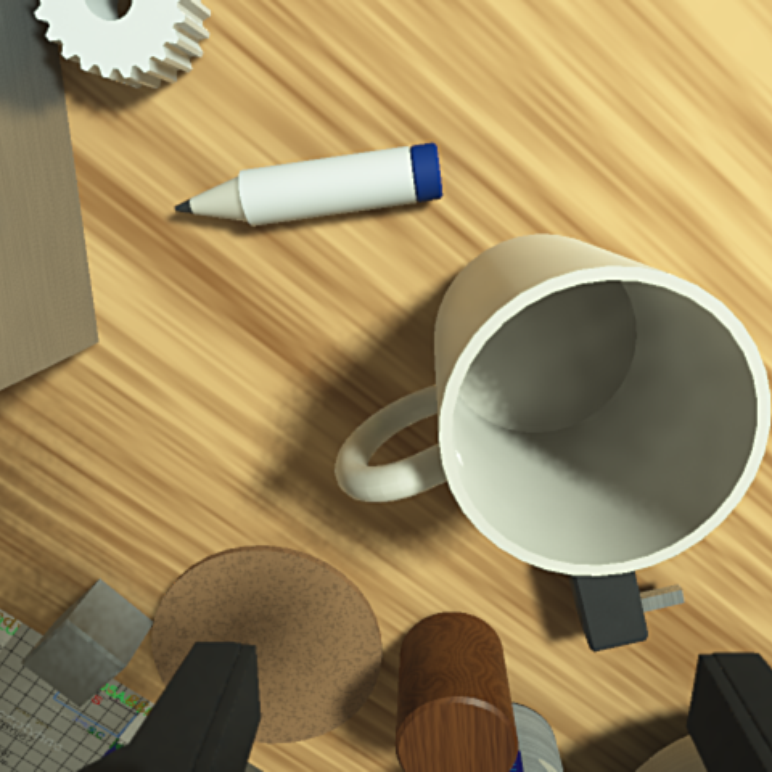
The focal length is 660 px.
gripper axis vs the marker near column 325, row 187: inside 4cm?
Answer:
No
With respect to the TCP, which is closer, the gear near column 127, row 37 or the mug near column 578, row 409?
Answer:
mug
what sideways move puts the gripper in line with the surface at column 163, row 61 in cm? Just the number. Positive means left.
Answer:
9.1
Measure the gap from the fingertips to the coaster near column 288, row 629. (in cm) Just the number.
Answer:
20.7
